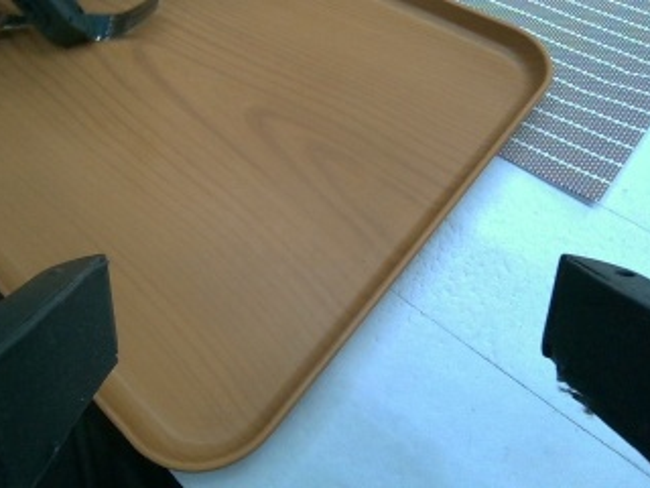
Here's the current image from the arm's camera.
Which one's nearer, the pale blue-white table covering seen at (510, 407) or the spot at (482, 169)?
the pale blue-white table covering seen at (510, 407)
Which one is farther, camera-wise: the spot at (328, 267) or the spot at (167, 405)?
the spot at (328, 267)
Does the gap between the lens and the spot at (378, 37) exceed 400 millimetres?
no
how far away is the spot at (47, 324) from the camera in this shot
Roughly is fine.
approx. 64 millimetres
